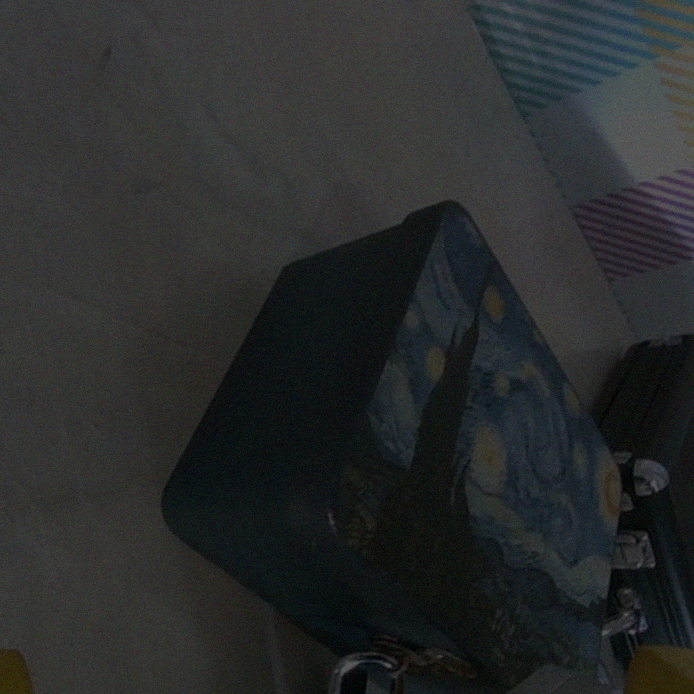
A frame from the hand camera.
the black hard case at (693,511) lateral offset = right 9.3 inches
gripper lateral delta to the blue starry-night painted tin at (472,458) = right 1.9 inches
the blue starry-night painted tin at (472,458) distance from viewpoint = 8.7 inches
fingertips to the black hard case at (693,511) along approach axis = 11.8 inches
